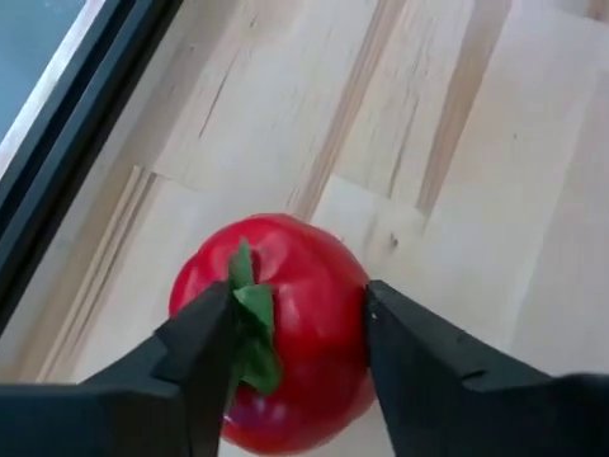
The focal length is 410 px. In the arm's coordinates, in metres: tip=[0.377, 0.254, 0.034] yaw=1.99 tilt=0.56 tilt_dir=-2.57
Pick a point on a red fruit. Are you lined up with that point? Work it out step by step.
Red fruit: at (279, 423)
Going straight down, the gripper lands at: (299, 303)
Error right in the picture: about -0.006 m
Error up in the picture: about -0.027 m
Picture right, in the arm's axes = (cos(yaw), sin(yaw)) = (cos(1.99), sin(1.99)) = (-0.407, 0.913)
Picture up, in the arm's axes = (-sin(yaw), cos(yaw)) = (-0.913, -0.407)
Move = error right * picture right + error up * picture up = -0.006 * (-0.407, 0.913) + (-0.027) * (-0.913, -0.407) = (0.027, 0.006) m
New position = tip + move = (0.377, 0.254) + (0.027, 0.006) = (0.404, 0.260) m
Length of the move = sqrt(0.027^2 + 0.006^2) = 0.028 m
Lined up (within 0.02 m)? 0.028 >= 0.02, so no
